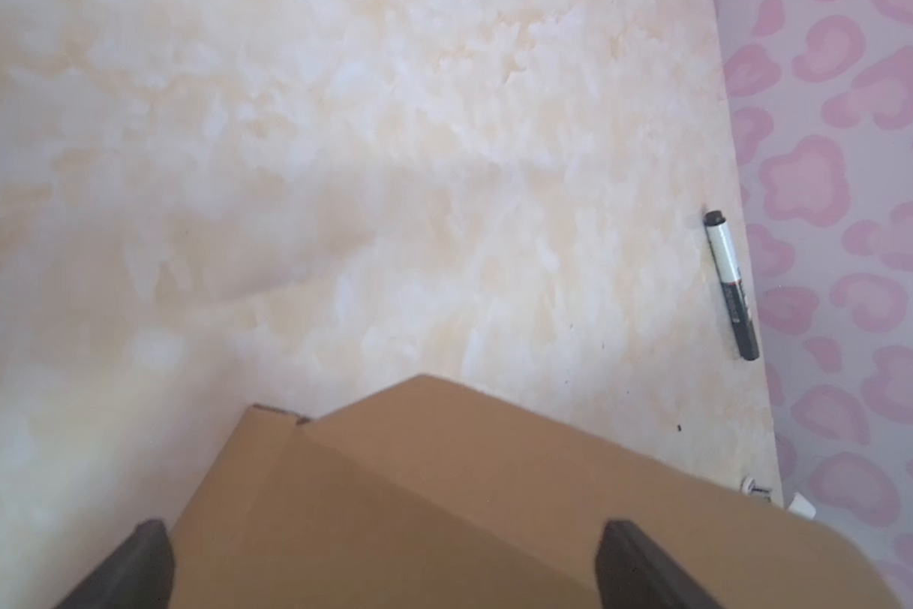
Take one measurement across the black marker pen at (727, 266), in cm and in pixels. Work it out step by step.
True size ≈ 14.7 cm
Edges: (712, 211), (753, 359)
Apparent size = √((753 - 712)² + (359 - 211)²) = 154 px
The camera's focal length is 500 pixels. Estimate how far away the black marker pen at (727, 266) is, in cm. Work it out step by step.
Distance from the camera = focal length × true size / apparent size = 500 × 14.7 / 154 = 47.7 cm
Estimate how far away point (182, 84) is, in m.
0.183
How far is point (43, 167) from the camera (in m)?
0.154
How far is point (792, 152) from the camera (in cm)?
55.2
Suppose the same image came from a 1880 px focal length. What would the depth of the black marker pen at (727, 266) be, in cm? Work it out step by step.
Distance from the camera = focal length × true size / apparent size = 1880 × 14.7 / 154 = 179.5 cm
